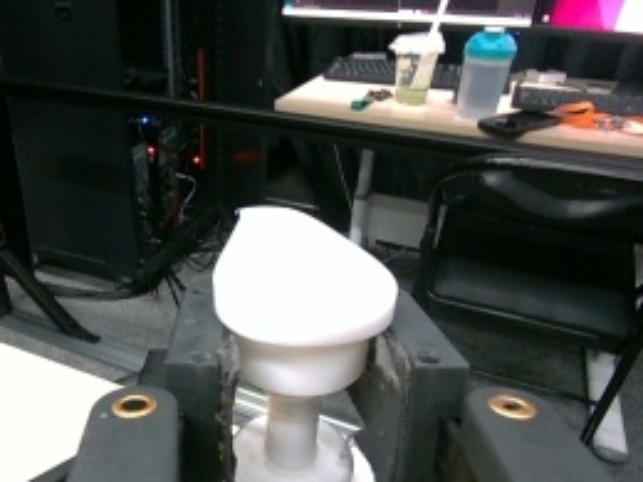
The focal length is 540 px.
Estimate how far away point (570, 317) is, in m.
1.042
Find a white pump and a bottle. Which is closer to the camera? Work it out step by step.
White pump: at (305, 295), depth ≈ 8.5 cm
Bottle: at (490, 48), depth ≈ 95.7 cm
Comparison: 8.5 < 95.7
Closer to the camera: white pump
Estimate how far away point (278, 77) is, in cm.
149.0
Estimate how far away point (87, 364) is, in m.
1.531
